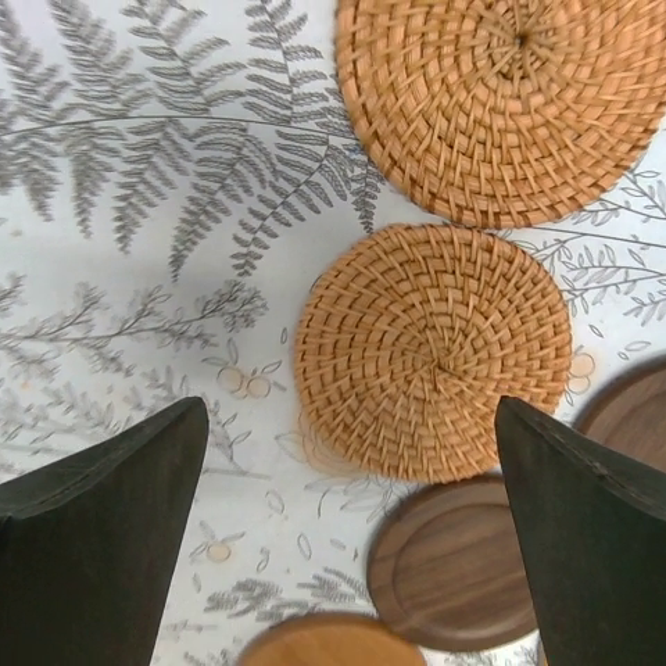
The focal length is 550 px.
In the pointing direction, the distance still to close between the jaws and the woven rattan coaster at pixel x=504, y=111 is 79 mm.
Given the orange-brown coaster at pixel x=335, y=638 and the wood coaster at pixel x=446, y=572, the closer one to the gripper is the wood coaster.
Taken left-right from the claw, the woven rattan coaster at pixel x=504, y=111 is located 46 mm to the right.
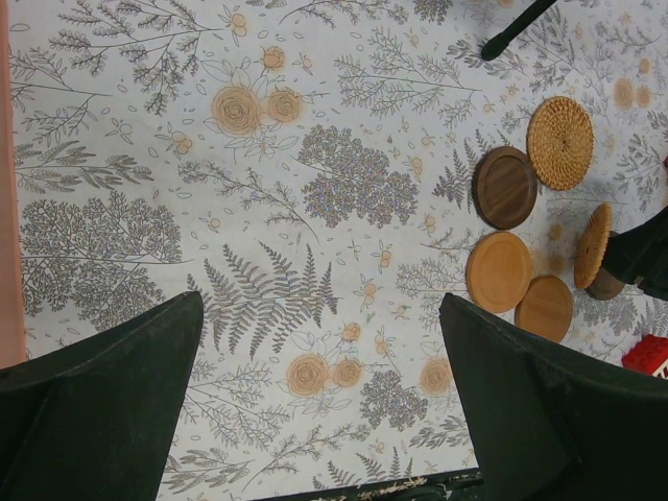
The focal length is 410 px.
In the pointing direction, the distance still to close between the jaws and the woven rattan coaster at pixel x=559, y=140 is 322 mm.
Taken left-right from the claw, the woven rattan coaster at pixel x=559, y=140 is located 271 mm to the right.
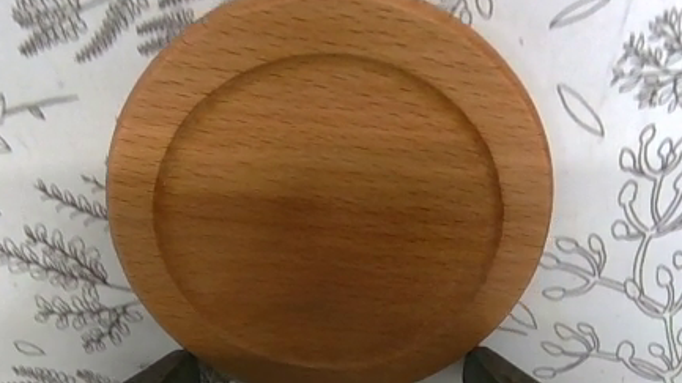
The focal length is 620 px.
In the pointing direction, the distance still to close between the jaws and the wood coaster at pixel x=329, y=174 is 14 mm.
